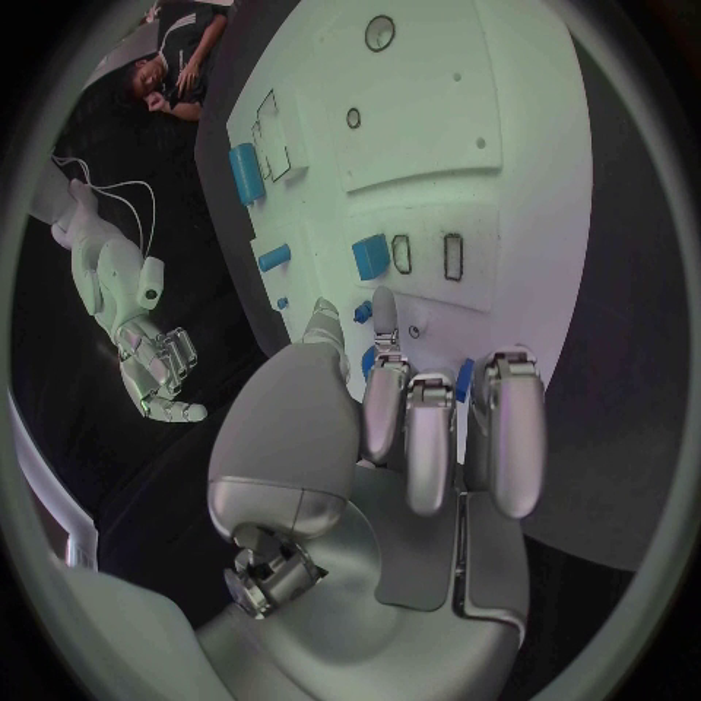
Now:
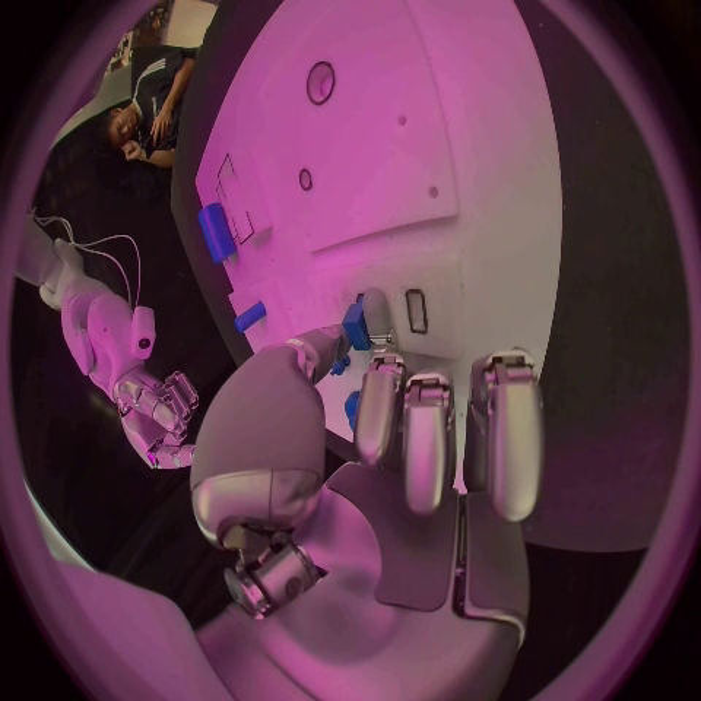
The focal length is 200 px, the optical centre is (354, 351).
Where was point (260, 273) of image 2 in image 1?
[288, 216]
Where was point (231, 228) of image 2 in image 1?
[263, 168]
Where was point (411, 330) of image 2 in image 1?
[445, 277]
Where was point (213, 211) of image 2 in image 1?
[245, 150]
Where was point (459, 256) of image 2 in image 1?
[499, 208]
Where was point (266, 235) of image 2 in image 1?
[300, 175]
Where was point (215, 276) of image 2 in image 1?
[236, 224]
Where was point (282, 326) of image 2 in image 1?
[305, 273]
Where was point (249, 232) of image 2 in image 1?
[285, 168]
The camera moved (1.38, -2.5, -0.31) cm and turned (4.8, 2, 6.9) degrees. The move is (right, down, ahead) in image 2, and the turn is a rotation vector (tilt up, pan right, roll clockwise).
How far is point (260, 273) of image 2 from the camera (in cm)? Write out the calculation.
In image 1: (288, 216)
Lens distortion: too large to triangulate
Depth by eye ≈ 21.9 cm
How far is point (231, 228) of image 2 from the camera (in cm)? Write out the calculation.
In image 1: (263, 168)
Lens distortion: too large to triangulate
Depth by eye ≈ 20.1 cm
